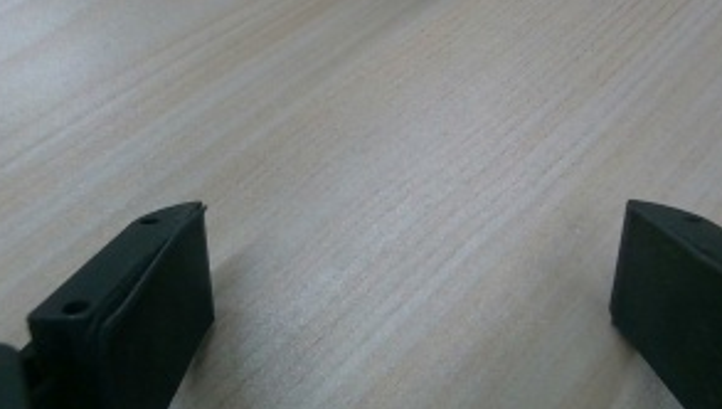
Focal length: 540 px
From the camera, how far is the spot at (393, 99) (mm)?
roughly 128 mm
checking depth order, the spot at (131, 186) or the spot at (654, 240) nearer the camera?
the spot at (654, 240)
Report the depth value at the spot at (501, 99). Give it in mm.
roughly 127 mm
Find the depth of the spot at (144, 331). Give it in mm.
roughly 69 mm
Would the spot at (432, 373) be more than 160 mm from the camera in this shot? Yes or no?
no
